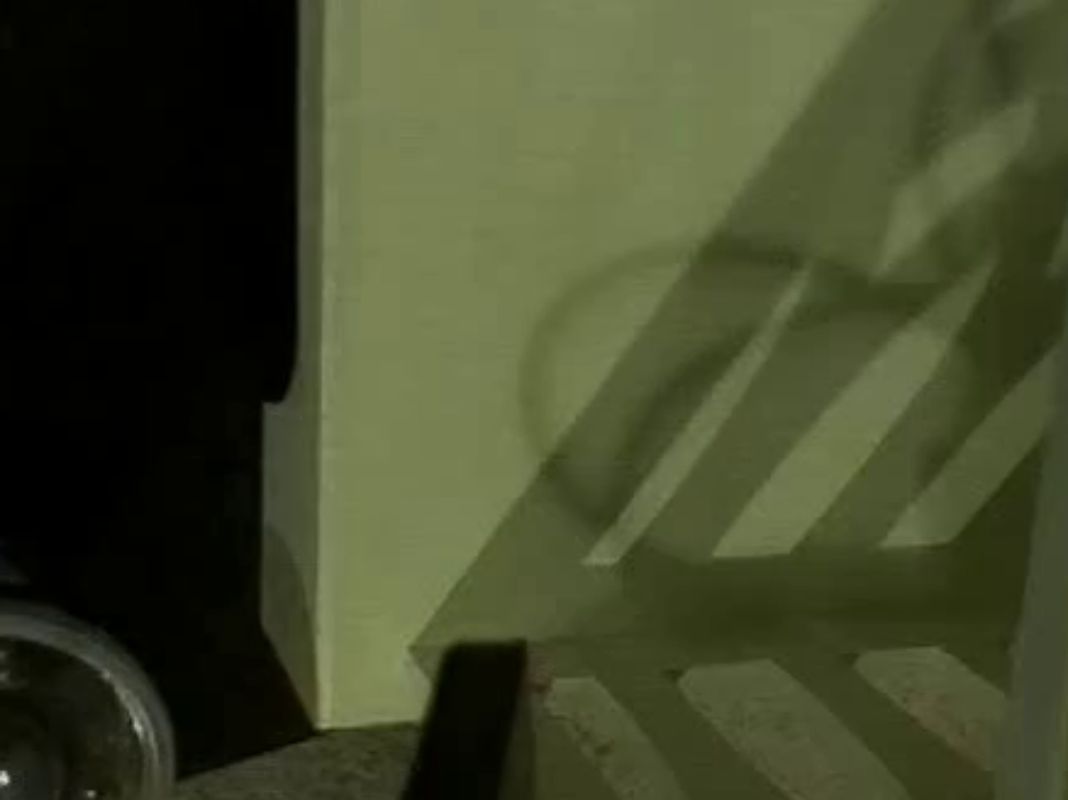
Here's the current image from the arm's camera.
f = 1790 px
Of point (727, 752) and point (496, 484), point (727, 752) is higher.
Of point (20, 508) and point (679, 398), point (20, 508) is lower.
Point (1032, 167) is 9.2 cm above the table.
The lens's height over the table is 57.7 cm.
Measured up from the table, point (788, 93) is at 9.0 cm.
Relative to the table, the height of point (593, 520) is 9.2 cm.
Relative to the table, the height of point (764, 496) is 9.3 cm.
